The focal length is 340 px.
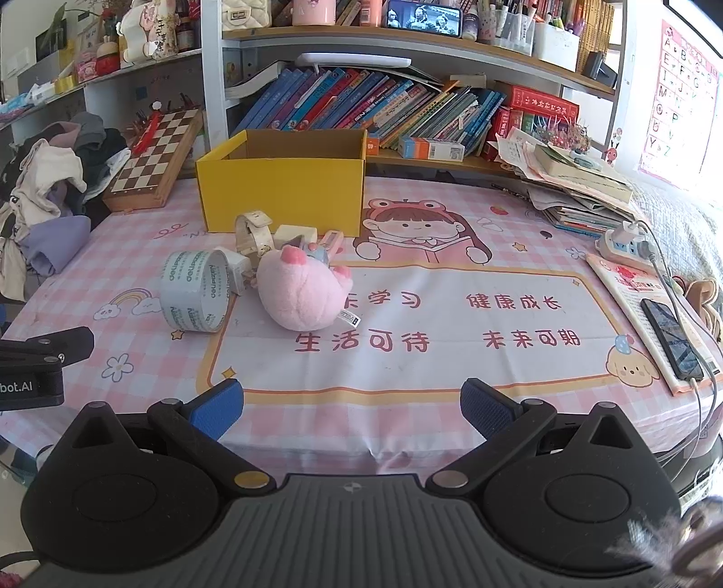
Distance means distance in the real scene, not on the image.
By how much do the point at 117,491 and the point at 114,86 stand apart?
3.638 feet

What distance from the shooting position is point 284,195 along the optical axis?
44.0cm

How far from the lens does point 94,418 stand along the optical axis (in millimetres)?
66

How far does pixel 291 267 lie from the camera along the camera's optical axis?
0.931ft

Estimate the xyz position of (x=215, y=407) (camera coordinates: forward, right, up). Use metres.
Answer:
(0.100, -0.044, -0.034)

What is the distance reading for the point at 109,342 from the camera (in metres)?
0.307

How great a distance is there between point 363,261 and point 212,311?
0.200 metres

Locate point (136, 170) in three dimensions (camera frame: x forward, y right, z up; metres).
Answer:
(0.551, -0.437, 0.267)

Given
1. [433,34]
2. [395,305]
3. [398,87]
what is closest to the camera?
[395,305]

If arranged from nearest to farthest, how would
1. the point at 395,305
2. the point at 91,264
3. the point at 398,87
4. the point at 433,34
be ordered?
the point at 395,305, the point at 91,264, the point at 433,34, the point at 398,87

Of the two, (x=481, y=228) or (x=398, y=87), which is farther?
(x=398, y=87)

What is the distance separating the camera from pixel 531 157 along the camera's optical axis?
23.58 inches

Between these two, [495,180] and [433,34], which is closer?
[433,34]

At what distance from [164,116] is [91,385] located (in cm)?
66.5

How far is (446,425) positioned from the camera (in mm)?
261

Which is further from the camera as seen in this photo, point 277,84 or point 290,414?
point 277,84

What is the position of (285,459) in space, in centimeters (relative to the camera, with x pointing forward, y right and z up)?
(23.6, -5.0, -12.1)

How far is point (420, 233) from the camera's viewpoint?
50.1 cm

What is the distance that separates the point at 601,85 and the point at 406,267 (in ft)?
2.291

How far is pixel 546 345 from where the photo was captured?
0.331 meters

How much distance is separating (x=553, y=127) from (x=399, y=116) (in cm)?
39.8

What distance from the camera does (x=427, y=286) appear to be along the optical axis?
0.402 meters

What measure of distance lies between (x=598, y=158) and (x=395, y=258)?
60.6 centimetres
